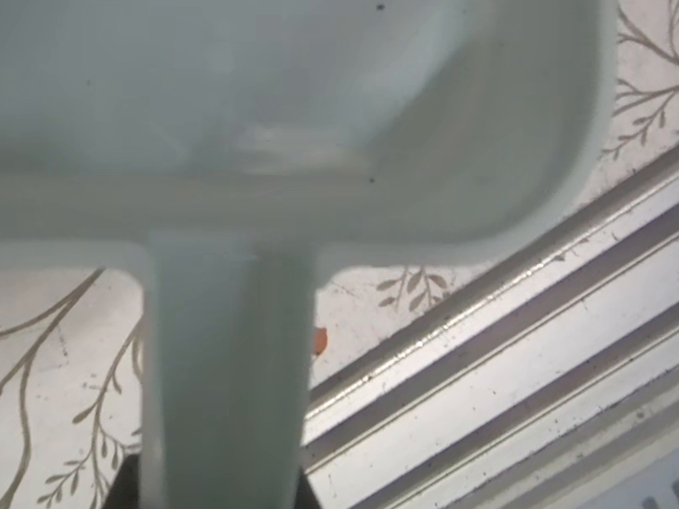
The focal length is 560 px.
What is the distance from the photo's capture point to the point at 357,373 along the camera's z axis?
0.18 meters

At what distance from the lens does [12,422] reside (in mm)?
147

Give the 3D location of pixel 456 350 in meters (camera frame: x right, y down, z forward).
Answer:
(0.031, 0.025, 0.183)

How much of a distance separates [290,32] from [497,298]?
104mm

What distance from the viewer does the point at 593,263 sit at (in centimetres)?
18.2

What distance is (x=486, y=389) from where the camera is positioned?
0.631 ft

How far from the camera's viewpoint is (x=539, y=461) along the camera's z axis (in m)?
0.21

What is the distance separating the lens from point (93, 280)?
0.14m

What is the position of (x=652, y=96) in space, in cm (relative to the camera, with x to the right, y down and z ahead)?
(7.8, -4.0, 16.3)

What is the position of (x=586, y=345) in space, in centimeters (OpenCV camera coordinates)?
(7.0, 2.3, 19.6)

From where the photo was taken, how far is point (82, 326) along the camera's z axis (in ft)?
0.46

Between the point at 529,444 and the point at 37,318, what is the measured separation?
157mm

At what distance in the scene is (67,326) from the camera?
14.0cm

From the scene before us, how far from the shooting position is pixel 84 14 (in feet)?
0.29

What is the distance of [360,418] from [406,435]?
17 mm
